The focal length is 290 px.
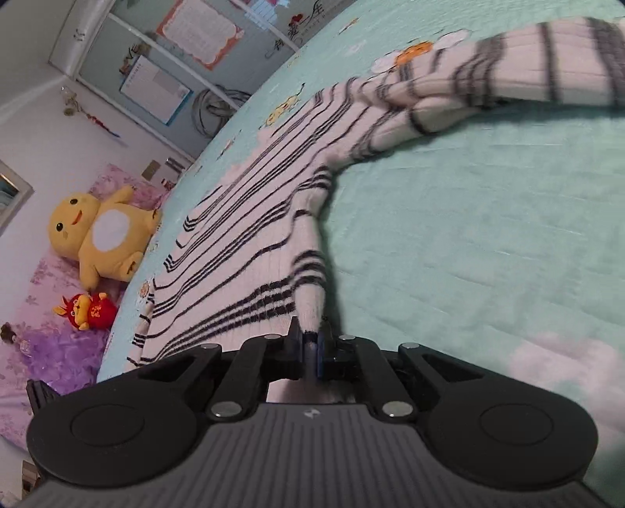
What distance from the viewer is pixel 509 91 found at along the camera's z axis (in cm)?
10.9

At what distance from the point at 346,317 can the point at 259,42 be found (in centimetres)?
224.8

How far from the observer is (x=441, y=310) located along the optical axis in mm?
111

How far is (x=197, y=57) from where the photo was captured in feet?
5.664

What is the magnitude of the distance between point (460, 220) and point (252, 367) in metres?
0.110

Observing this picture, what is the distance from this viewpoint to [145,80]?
1.777m

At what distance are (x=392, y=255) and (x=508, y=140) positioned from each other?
0.091 m

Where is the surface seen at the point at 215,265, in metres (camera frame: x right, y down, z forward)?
(-0.106, 0.011, 0.304)

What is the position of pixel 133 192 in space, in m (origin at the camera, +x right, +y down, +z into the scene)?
(-0.958, -0.332, 1.316)

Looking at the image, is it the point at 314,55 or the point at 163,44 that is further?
the point at 163,44

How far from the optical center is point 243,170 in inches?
17.32

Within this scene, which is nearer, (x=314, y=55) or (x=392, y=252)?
(x=392, y=252)

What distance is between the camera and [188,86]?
1.886 metres

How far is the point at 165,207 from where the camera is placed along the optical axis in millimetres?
1419

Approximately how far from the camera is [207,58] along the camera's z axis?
1.749 meters

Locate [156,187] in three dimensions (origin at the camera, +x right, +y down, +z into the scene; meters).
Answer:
(-1.121, -0.484, 1.829)

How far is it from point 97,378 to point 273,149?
1.023 meters

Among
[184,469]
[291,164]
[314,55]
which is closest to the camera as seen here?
[184,469]

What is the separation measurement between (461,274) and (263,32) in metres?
2.251

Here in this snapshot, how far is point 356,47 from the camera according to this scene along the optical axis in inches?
17.44

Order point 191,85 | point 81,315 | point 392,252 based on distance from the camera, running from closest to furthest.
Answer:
1. point 392,252
2. point 81,315
3. point 191,85

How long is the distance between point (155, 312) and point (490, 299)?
465 mm

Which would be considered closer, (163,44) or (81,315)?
(81,315)
